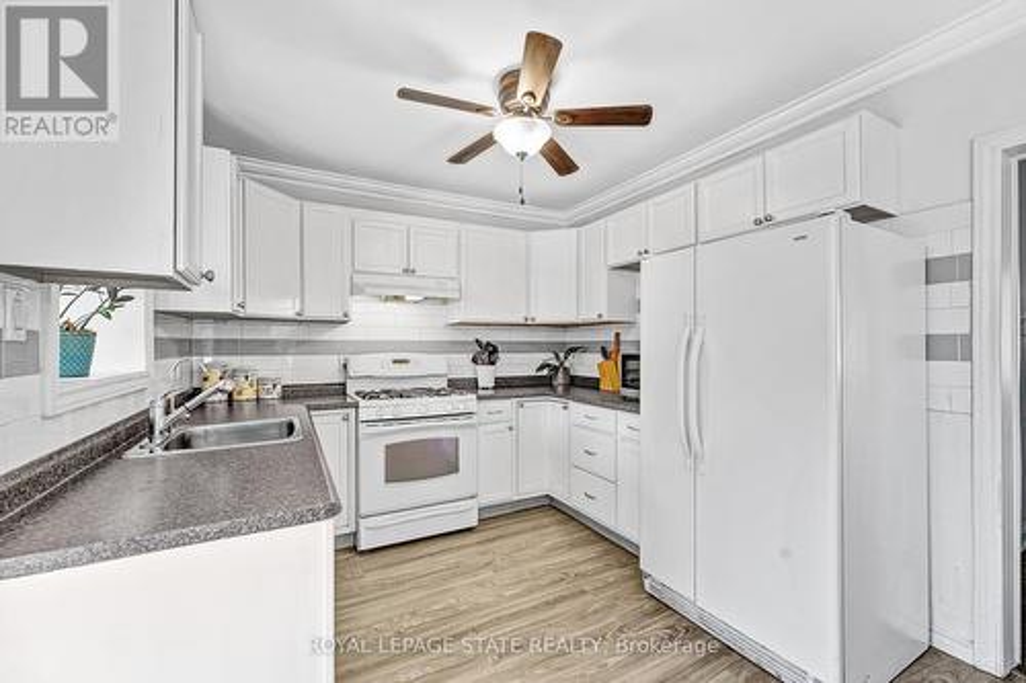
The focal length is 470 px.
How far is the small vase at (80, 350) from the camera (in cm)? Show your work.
Edge pixels: (77, 330), (77, 378)
True span: about 14.9 cm
Span in pixels = 378 - 330 = 48 px
Depth = focal length * true span / span in pixels = 470 * 14.9 / 48 = 145.9 cm
